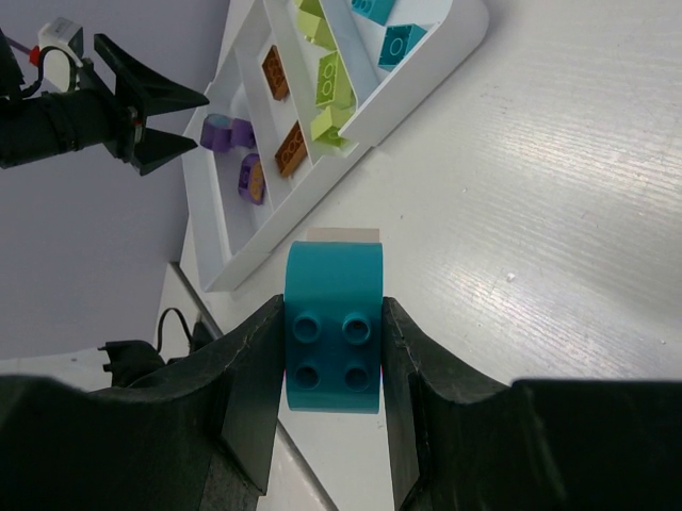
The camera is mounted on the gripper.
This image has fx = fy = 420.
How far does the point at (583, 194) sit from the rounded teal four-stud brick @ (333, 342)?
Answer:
~0.181 metres
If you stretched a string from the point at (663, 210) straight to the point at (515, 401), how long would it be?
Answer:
~0.225 metres
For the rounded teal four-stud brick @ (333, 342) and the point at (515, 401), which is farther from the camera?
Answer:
the rounded teal four-stud brick @ (333, 342)
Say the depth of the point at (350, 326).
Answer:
~0.133 metres
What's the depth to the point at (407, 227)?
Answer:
~0.337 metres
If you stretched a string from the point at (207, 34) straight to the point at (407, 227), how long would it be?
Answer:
~0.571 metres
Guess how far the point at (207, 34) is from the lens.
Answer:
~0.693 metres
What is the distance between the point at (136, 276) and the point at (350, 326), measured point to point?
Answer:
~0.769 metres
